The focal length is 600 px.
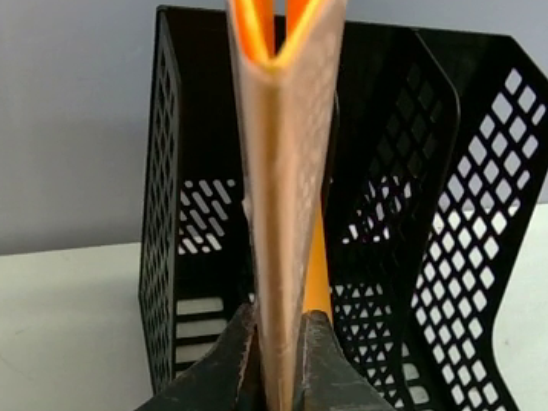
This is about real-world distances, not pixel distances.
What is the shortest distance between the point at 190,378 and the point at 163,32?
270mm

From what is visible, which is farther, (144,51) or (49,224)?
(49,224)

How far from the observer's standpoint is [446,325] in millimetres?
492

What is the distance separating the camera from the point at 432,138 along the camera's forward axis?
1.303 feet

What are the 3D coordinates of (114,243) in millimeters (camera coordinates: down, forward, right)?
(37, 589, -154)

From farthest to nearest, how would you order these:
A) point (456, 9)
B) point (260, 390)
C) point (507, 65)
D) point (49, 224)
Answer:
point (49, 224)
point (456, 9)
point (507, 65)
point (260, 390)

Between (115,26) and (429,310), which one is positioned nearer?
(115,26)

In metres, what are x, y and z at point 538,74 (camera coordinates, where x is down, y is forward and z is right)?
(-0.087, 0.397, 0.176)

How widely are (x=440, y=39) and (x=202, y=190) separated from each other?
0.200 metres

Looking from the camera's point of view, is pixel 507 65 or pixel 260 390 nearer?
pixel 260 390

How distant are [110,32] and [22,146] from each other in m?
0.119

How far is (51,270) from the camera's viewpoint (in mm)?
540

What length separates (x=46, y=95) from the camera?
459mm

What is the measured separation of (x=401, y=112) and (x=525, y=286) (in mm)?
335

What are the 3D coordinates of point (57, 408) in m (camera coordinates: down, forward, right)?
(0.154, 0.453, -0.164)

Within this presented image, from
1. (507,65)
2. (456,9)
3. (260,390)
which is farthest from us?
(456,9)

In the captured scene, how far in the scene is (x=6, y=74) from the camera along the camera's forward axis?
0.438 metres

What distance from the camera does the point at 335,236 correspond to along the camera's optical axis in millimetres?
519

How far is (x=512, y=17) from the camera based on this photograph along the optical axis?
1.750 feet

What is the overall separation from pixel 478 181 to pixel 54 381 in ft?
1.237

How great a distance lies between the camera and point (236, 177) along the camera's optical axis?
0.453 m

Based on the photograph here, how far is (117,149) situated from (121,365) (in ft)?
0.587

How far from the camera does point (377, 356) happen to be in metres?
0.467
